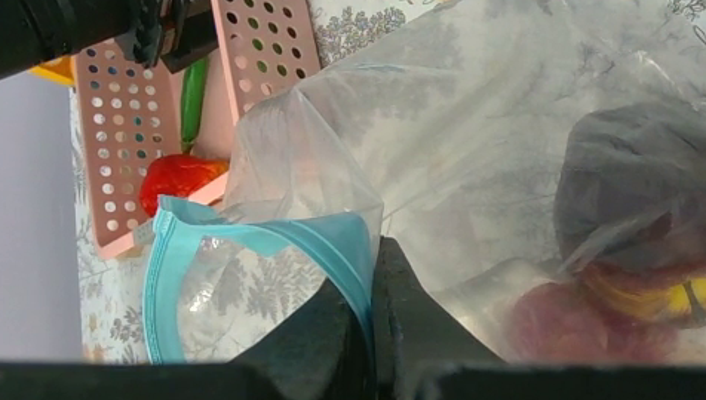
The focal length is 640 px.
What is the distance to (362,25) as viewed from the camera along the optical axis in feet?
1.323

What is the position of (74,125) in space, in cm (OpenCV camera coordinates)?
(-32.3, -8.8, 75.5)

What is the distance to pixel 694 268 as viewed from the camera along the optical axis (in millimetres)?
235

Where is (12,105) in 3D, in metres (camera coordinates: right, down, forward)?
(-0.421, -0.117, 0.802)

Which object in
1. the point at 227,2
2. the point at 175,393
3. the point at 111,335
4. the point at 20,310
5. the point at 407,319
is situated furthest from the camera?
the point at 20,310

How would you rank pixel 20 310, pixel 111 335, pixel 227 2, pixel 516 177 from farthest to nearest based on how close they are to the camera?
1. pixel 20 310
2. pixel 111 335
3. pixel 227 2
4. pixel 516 177

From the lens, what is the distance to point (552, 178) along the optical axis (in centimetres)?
29.5

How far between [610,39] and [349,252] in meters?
0.218

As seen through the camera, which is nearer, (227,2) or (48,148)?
(227,2)

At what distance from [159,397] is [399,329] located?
0.198 ft

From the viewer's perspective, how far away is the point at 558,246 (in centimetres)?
26.9

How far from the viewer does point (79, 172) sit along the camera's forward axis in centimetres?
74.3

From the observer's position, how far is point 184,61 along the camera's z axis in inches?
17.52

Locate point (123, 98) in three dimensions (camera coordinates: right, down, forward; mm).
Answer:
(-193, -86, 545)

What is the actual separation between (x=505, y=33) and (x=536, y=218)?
98mm

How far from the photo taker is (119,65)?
1.809ft

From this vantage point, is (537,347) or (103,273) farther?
(103,273)

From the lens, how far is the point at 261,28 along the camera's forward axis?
0.396 metres

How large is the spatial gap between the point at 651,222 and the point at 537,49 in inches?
4.20

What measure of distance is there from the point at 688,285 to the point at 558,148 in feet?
0.290

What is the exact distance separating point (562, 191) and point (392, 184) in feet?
0.283

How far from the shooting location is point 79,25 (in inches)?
14.53
